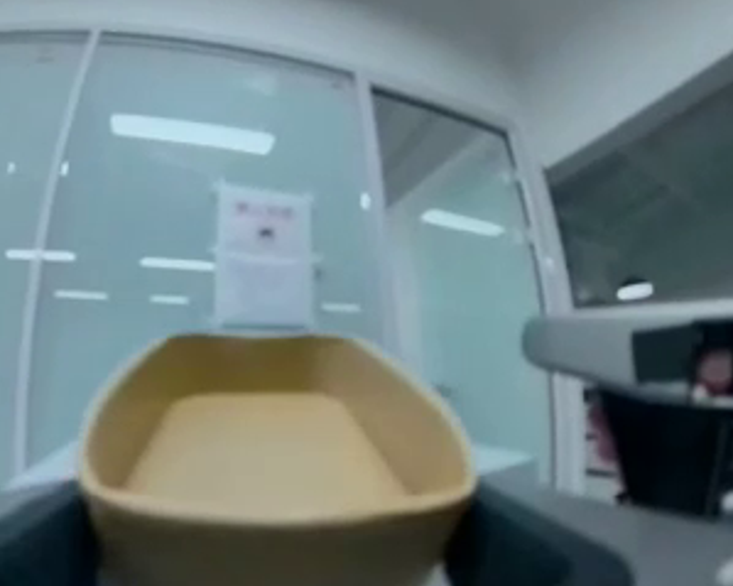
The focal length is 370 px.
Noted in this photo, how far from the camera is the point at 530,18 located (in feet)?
6.485

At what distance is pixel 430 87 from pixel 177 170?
130.3 centimetres

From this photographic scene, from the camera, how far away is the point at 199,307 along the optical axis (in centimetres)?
99.0

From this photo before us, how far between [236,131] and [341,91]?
0.527 meters

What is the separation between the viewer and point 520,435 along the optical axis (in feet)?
5.700

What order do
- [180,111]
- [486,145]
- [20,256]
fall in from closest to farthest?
[20,256]
[180,111]
[486,145]

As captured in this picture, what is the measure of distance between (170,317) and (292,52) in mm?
1188

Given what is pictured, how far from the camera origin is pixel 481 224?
1.955 meters

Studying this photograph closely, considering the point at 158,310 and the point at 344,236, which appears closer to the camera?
the point at 158,310

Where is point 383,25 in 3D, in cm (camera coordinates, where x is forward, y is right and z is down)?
(171.7, 15.0, -137.4)

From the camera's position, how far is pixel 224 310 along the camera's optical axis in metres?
1.020

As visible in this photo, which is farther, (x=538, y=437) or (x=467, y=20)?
(x=467, y=20)

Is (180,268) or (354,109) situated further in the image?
(354,109)

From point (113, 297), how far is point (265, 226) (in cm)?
52.0

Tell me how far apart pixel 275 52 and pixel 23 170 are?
41.64 inches

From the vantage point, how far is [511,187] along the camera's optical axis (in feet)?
6.313

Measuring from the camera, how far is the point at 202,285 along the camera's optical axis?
1.006m

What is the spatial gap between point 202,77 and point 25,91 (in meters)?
0.650

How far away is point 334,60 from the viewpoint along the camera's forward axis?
1461 millimetres

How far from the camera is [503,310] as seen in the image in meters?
1.892

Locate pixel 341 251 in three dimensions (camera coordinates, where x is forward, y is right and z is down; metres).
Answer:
(1.259, -0.080, -0.142)

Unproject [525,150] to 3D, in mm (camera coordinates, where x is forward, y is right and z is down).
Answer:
(1954, 880, -755)

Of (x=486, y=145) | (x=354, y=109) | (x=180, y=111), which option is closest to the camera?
(x=180, y=111)
